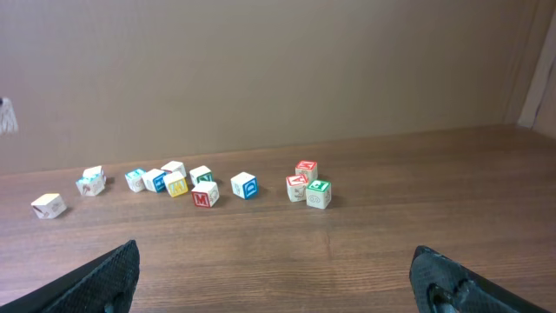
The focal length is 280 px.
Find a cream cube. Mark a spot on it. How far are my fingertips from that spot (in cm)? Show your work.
Where the fingertips would meet: at (274, 259), depth: about 9.5 cm
Cream cube: at (49, 205), depth: about 46.1 cm
Ahead = object depth - fingertip depth = 46.1 - 9.5 = 36.6 cm
Right of the fingertips: about -37.4 cm
Down from the fingertips: about 4.7 cm
Total distance = sqrt(ahead^2 + right^2 + down^2) = sqrt(36.6^2 + (-37.4)^2 + 4.7^2) = 52.5 cm
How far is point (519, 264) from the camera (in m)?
0.299
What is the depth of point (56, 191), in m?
0.555
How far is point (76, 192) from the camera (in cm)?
54.2
